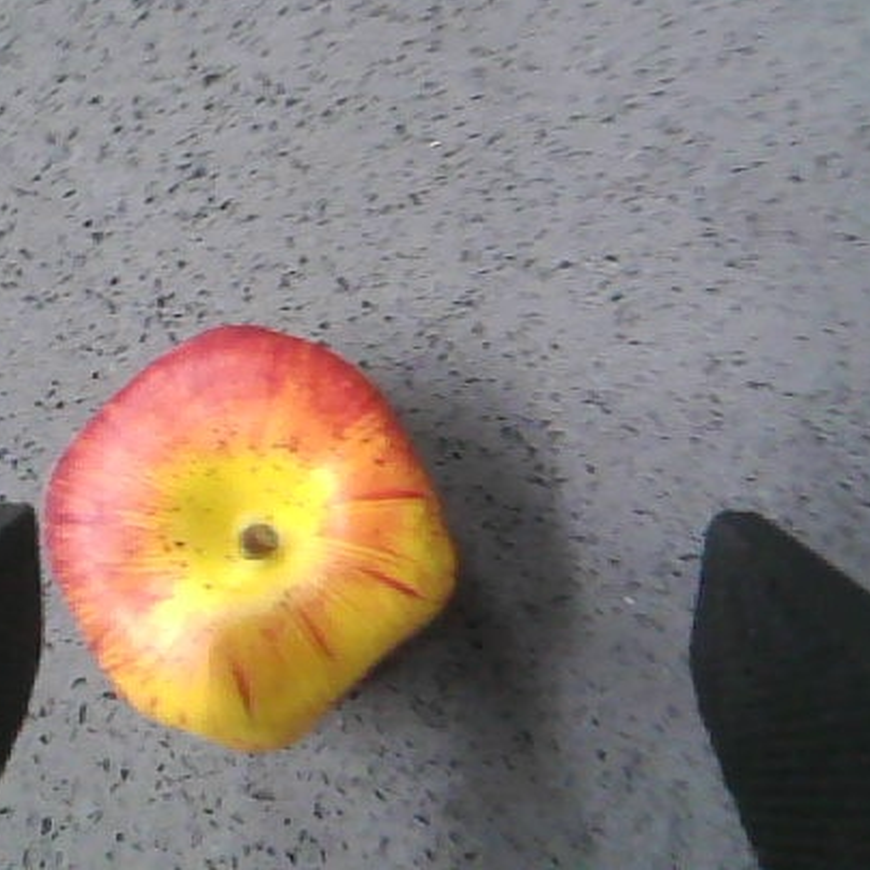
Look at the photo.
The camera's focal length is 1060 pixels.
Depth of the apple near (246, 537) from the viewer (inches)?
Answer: About 6.9 in from the camera.
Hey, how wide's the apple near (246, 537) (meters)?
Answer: Roughly 0.061 m.
